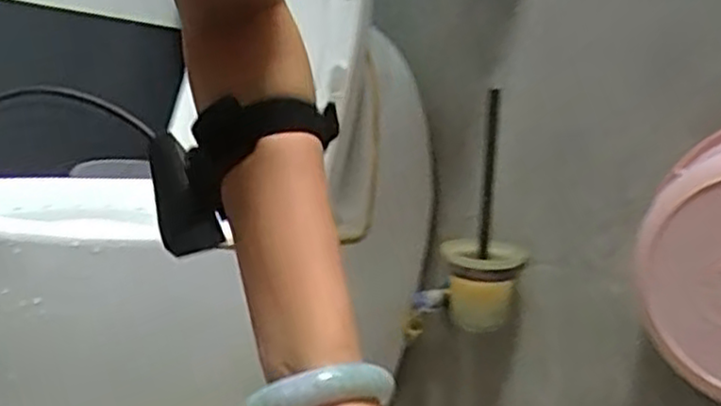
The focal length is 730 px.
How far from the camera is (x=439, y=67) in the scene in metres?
1.190

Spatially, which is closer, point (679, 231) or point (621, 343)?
point (679, 231)

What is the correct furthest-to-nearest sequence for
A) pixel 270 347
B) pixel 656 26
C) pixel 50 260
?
pixel 656 26
pixel 50 260
pixel 270 347

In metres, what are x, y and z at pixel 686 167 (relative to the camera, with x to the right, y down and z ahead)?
(0.389, -0.042, 0.870)

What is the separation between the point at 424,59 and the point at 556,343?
1.645 feet

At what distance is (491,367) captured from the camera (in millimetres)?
1078

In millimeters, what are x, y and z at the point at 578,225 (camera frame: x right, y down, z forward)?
(313, 32, 1045)

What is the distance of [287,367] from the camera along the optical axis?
32.9 centimetres

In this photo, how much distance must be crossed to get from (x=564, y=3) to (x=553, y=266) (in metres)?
0.379

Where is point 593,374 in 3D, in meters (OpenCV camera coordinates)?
(0.330, 0.243, 1.033)

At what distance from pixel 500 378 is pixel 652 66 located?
19.09 inches

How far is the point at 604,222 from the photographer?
1003mm

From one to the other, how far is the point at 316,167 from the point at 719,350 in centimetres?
55.0

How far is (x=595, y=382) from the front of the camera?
1.034 meters

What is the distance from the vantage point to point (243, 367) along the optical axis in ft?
3.402

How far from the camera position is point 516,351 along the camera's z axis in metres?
1.101

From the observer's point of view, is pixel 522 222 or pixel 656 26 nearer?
pixel 656 26

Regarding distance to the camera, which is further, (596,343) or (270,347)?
(596,343)

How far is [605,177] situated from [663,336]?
0.287 meters

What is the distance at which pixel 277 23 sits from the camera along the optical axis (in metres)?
0.406

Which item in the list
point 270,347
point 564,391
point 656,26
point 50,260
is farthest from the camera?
point 564,391

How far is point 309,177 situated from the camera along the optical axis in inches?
14.81

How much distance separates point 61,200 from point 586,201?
79.7 cm
